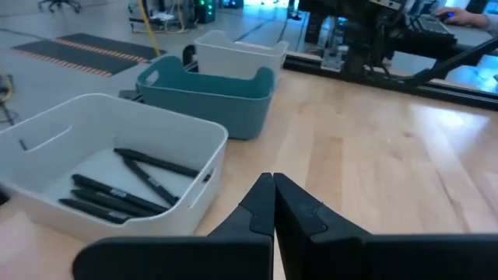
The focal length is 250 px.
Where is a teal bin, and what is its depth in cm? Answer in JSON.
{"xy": [226, 100], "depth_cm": 33.9}
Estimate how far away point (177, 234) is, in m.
0.209
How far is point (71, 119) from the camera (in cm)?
29.1
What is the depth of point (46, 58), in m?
2.695
